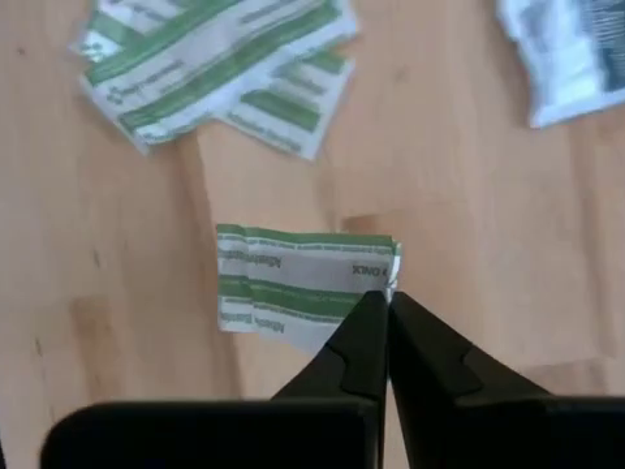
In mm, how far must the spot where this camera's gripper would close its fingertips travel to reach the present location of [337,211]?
46

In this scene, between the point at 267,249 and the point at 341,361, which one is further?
the point at 267,249

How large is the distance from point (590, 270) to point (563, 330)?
0.02 metres

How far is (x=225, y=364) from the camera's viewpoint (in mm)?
151

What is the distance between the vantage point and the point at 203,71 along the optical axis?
0.469ft

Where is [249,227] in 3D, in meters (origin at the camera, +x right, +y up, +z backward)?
(-0.021, 0.002, -0.145)

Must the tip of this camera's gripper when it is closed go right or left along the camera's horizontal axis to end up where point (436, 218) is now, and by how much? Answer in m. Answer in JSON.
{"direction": "right", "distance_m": 0.022}

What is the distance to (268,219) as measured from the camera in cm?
14.6

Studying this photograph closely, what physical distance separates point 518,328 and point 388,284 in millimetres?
58

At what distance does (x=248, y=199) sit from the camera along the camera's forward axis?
0.15 m

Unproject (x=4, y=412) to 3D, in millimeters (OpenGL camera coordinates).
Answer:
(-111, -64, -162)

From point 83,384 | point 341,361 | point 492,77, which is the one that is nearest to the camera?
point 341,361

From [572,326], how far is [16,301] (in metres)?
0.20

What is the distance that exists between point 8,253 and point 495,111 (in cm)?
17.5

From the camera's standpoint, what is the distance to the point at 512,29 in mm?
132

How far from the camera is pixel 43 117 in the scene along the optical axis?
0.15 meters

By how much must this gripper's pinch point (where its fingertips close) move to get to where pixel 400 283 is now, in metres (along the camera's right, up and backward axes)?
(0.010, 0.002, -0.035)

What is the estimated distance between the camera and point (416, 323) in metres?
0.08

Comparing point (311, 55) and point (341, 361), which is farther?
point (311, 55)

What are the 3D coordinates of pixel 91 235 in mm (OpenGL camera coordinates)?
(-76, 0, -153)

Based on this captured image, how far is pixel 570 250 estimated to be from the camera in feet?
0.45

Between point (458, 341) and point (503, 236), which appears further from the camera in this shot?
point (503, 236)

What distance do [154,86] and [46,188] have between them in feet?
0.17

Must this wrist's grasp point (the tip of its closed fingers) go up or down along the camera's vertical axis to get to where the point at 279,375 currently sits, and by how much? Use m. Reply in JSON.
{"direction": "down", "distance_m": 0.031}

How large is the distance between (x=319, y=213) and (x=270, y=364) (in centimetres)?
5.6

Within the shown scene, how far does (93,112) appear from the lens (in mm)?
149

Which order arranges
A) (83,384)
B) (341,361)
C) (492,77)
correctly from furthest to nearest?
(83,384) → (492,77) → (341,361)
